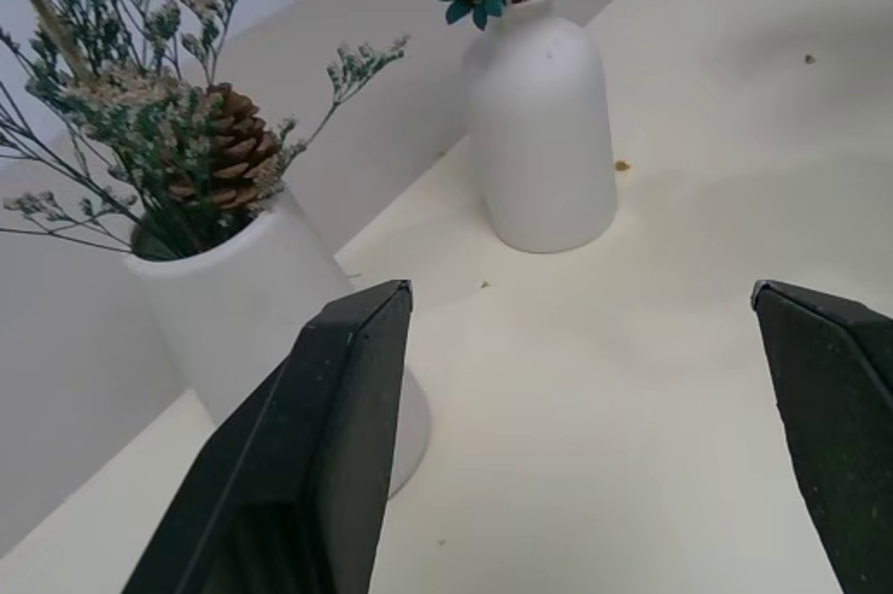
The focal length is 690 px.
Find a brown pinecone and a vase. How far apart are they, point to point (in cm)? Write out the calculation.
Brown pinecone: pixel (244, 149), depth ~ 20.0 cm
Vase: pixel (536, 80), depth ~ 31.4 cm
Gap in the image plane ~ 10.2 cm
Depth gap = 31.4 - 20.0 = 11.4 cm
Distance = sqrt(gap in the image plane**2 + depth gap**2) = sqrt(10.2**2 + 11.4**2) = 15.3 cm
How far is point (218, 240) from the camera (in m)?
0.210
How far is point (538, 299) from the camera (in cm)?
35.8
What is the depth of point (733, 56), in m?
0.495
